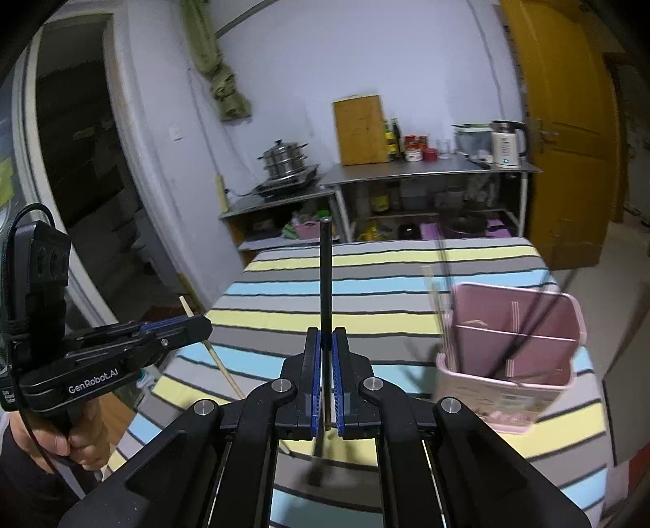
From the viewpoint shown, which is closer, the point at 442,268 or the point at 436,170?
the point at 442,268

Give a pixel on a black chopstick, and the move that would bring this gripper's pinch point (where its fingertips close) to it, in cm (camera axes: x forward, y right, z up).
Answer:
(325, 280), offset (-2.2, 0.0, 3.3)

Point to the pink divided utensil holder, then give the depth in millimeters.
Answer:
[512, 345], 176 millimeters

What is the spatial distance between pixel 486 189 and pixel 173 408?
170.1 cm

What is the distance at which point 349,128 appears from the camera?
135.2 cm

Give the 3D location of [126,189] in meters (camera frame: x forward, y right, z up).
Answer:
(2.161, -2.331, 0.977)

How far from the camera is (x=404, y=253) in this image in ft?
1.803

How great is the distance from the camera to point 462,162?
3.556ft

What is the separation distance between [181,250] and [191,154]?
1.825ft

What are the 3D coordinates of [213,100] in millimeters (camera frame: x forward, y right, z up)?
(1266, -734, 1145)

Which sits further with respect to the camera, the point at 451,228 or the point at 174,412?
the point at 451,228

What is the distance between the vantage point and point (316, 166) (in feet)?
4.746

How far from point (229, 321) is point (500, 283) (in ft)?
1.803

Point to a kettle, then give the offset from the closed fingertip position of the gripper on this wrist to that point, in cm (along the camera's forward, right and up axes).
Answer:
(506,142), offset (67.7, 85.0, 63.5)

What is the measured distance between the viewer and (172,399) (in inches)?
13.57

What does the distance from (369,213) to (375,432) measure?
5.100 ft

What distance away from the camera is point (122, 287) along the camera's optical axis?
8.059ft

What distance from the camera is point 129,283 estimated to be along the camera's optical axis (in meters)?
2.557

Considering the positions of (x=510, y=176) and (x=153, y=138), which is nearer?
(x=153, y=138)

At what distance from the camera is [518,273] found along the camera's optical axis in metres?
0.384
